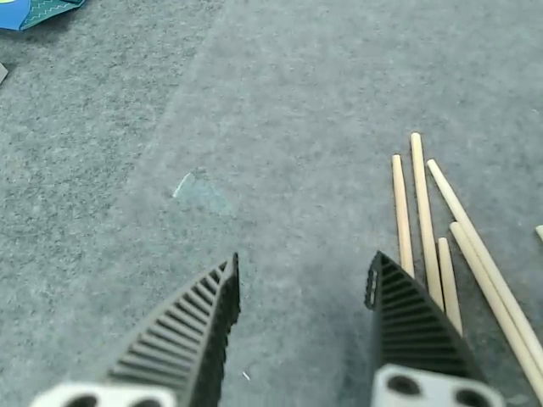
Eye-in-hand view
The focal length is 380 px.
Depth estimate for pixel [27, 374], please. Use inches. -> 7.7
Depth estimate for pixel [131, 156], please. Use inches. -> 10.2
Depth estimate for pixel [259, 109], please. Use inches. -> 10.4
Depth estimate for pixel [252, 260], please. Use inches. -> 8.3
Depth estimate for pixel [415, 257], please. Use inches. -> 7.8
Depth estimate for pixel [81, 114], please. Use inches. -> 11.2
